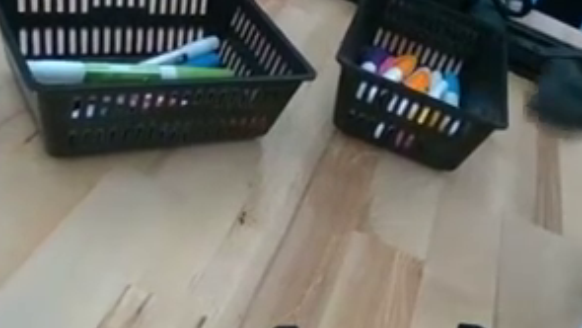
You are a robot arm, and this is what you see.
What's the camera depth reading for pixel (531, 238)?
40.1 cm.
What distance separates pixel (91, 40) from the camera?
40.2 cm.
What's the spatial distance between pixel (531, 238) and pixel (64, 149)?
28.3 cm.
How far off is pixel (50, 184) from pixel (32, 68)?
5.8 cm.
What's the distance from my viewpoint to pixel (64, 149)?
33.3 cm.
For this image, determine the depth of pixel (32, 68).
33.1 cm.
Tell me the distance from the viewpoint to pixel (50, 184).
32.3 cm.
